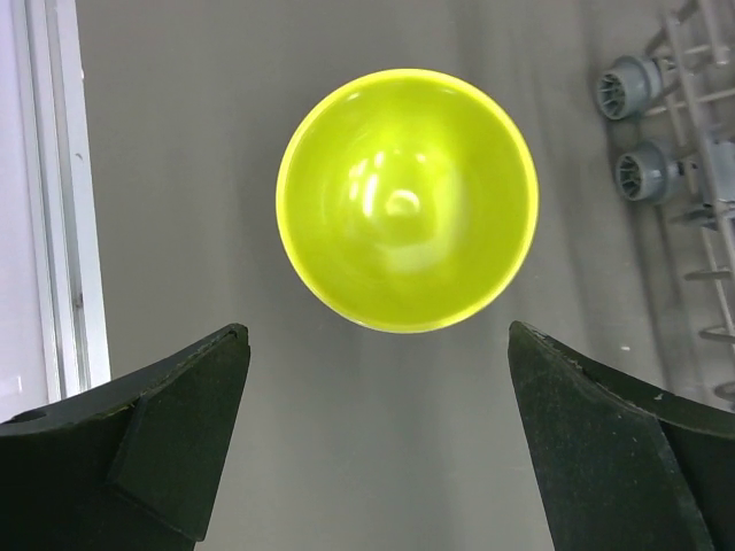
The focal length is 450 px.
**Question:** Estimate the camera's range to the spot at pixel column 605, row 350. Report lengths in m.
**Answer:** 0.260 meters.

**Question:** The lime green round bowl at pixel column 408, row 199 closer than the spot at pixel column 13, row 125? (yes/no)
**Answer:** Yes.

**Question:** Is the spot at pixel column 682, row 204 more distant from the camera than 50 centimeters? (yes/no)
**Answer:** No.

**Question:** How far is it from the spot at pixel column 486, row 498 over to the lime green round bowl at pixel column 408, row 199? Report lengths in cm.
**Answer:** 18.2 centimeters.

